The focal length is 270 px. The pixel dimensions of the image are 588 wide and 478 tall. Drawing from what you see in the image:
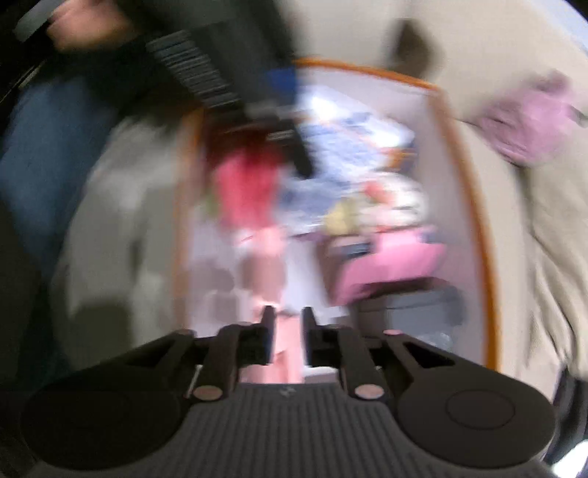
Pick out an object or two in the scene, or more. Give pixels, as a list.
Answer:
- pale pink stick (274,279)

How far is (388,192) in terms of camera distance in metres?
0.256

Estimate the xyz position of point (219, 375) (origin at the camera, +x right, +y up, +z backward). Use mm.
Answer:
(-19, -31, -63)

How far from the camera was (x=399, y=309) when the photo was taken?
8.85 inches

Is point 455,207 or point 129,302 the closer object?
point 455,207

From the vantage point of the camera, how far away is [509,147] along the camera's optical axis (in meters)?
0.332

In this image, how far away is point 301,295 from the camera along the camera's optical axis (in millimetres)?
275

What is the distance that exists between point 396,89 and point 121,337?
40.9cm

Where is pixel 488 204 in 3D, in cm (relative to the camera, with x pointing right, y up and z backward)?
(28.9, 7.1, -32.7)

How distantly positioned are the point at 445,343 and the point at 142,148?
427mm

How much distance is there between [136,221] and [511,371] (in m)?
0.538

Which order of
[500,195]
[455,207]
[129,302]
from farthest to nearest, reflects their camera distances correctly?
1. [500,195]
2. [129,302]
3. [455,207]

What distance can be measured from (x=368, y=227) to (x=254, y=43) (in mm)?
185

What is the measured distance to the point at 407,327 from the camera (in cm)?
22.4

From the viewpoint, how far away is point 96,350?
24.7 cm

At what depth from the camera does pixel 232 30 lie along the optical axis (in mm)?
90

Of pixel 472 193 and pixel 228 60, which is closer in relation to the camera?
pixel 228 60

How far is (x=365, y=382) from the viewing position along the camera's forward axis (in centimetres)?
6.0
